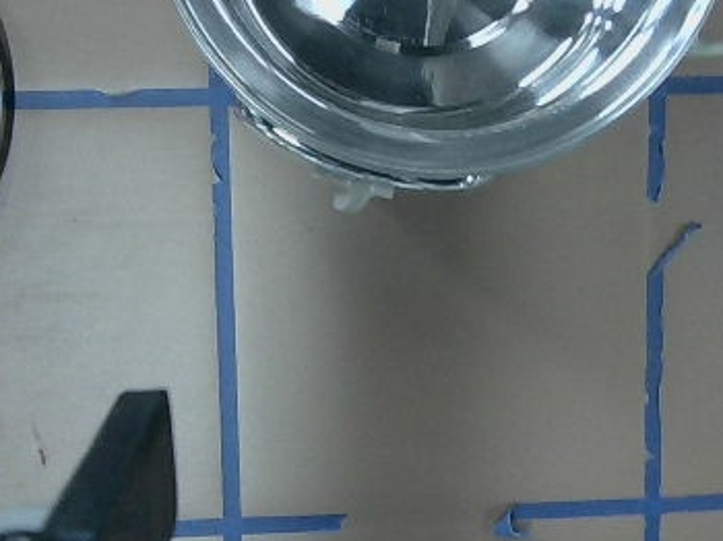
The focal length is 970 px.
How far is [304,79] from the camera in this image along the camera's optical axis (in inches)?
16.44

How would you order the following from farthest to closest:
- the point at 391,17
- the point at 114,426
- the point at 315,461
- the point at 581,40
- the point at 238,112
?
the point at 315,461 > the point at 238,112 > the point at 391,17 > the point at 581,40 > the point at 114,426

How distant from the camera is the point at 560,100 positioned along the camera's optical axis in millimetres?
397

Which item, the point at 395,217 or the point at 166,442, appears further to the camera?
the point at 395,217

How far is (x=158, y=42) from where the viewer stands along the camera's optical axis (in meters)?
0.50

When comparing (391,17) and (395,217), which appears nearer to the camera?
(391,17)

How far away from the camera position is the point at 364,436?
21.44 inches

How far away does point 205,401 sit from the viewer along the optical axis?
1.764ft

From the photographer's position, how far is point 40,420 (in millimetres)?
536

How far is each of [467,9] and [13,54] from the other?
236 millimetres

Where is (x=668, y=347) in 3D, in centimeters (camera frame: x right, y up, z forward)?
(17.2, -4.3, 54.2)

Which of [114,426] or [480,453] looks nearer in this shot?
[114,426]

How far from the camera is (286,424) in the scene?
1.777 ft

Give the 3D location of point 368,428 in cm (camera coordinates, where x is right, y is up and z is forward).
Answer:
(0.4, -8.7, 54.4)

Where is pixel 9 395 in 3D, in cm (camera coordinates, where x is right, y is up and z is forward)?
(-18.9, -6.6, 53.3)

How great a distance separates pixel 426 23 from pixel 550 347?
0.632 ft

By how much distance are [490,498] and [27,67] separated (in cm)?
34.3

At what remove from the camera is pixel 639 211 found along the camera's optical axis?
20.75 inches

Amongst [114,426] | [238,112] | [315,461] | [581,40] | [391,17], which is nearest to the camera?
[114,426]

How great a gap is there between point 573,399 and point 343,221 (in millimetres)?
163

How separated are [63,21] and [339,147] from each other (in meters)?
0.21

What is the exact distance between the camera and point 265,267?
52.5 cm

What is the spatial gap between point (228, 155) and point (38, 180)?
100 millimetres
